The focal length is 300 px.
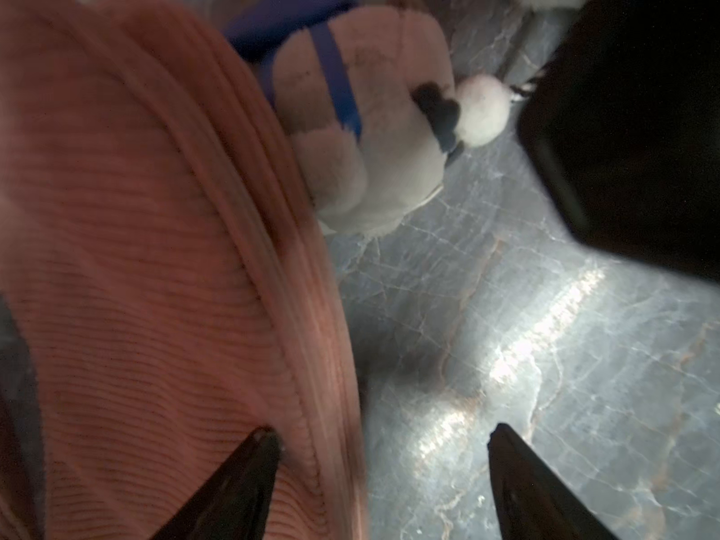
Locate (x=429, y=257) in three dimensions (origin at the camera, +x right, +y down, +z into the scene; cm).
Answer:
(2.9, -0.5, 12.4)

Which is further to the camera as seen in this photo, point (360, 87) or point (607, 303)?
point (607, 303)

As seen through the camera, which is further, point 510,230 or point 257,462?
point 510,230

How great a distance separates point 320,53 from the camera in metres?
0.07

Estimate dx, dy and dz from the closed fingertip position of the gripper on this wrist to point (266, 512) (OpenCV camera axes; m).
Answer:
(-0.035, 0.017, -0.003)

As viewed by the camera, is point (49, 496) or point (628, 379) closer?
point (628, 379)

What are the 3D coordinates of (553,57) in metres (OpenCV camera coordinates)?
(0.073, -0.075, 0.109)

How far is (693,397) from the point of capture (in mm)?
111

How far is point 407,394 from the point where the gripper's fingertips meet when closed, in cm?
3.7

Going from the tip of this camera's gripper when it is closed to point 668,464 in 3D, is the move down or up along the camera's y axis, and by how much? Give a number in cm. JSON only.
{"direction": "down", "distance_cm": 2.5}

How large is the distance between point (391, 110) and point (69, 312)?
12.8cm

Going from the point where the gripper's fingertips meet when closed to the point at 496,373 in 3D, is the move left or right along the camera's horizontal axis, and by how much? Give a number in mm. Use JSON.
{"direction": "right", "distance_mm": 50}

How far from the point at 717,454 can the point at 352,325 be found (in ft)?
0.51

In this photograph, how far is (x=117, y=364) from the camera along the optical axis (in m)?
0.11

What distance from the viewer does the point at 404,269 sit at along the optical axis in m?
0.13

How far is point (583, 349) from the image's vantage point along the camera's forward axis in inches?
4.60

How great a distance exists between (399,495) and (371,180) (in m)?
0.13

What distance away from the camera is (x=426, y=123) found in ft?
0.23

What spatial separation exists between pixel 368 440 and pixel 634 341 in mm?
116

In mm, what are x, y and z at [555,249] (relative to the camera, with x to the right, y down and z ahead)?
(78, -8, 115)

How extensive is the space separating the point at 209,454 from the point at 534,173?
14.8cm

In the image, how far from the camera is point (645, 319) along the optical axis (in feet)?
0.37

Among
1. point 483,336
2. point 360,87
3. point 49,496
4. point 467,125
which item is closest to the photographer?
point 360,87

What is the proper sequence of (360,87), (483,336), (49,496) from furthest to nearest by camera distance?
(49,496) → (483,336) → (360,87)

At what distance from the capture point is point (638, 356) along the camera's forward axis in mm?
114

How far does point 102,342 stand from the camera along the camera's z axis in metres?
0.11

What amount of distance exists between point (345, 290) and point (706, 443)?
0.16 meters
